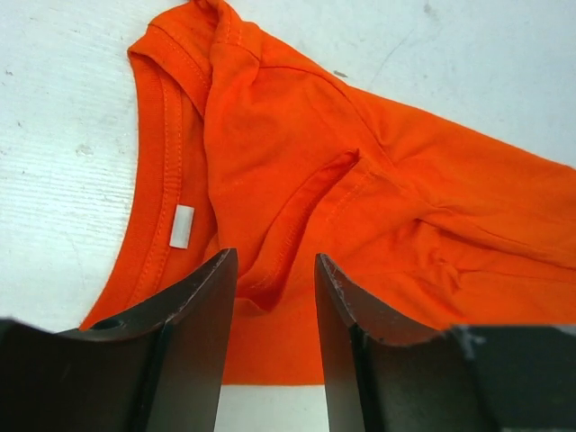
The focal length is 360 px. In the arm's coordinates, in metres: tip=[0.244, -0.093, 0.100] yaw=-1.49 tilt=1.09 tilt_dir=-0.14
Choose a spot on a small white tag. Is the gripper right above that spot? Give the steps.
Small white tag: at (184, 213)
Where the gripper would land: (227, 265)
Offset right in the picture ≈ -0.030 m
Offset up in the picture ≈ 0.029 m
Picture right, in the arm's axes = (cos(yaw), sin(yaw)) = (cos(-1.49), sin(-1.49)) = (0.081, -0.997)
Picture up, in the arm's axes = (-sin(yaw), cos(yaw)) = (0.997, 0.081)
Move = offset right × picture right + offset up × picture up = -0.030 × (0.081, -0.997) + 0.029 × (0.997, 0.081) = (0.026, 0.032) m
Target = tip + move = (0.244, -0.093) + (0.026, 0.032) = (0.270, -0.061) m
Length of the move = √(0.026² + 0.032²) = 0.041 m
Lined up (within 0.02 m)? 0.041 ≥ 0.02, so no
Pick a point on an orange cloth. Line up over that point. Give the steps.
Orange cloth: at (294, 164)
Where the gripper would land: (227, 265)
Offset right in the picture ≈ 0.040 m
Offset up in the picture ≈ 0.068 m
Picture right, in the arm's axes = (cos(yaw), sin(yaw)) = (cos(-1.49), sin(-1.49)) = (0.081, -0.997)
Picture up, in the arm's axes = (-sin(yaw), cos(yaw)) = (0.997, 0.081)
Move = offset right × picture right + offset up × picture up = 0.040 × (0.081, -0.997) + 0.068 × (0.997, 0.081) = (0.071, -0.034) m
Target = tip + move = (0.244, -0.093) + (0.071, -0.034) = (0.315, -0.127) m
Length of the move = √(0.071² + (-0.034)²) = 0.079 m
Lined up before moving (within 0.02 m)? 0.079 ≥ 0.02, so no
